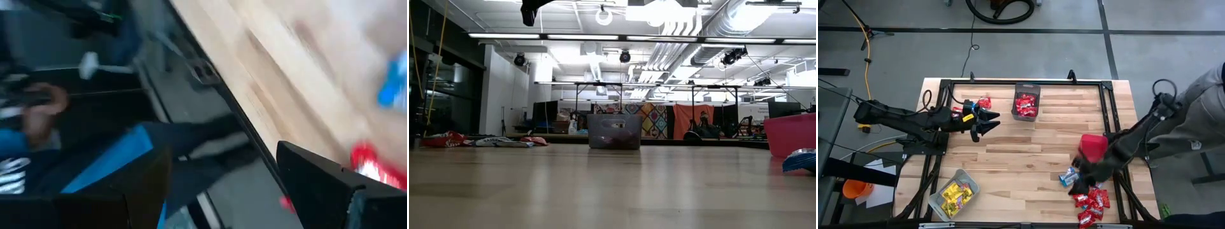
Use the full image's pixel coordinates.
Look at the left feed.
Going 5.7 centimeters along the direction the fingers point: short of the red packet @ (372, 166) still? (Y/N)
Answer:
Y
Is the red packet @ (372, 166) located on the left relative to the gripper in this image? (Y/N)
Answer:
N
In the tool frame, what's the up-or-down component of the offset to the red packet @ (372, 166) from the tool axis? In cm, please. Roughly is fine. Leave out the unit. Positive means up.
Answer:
-8
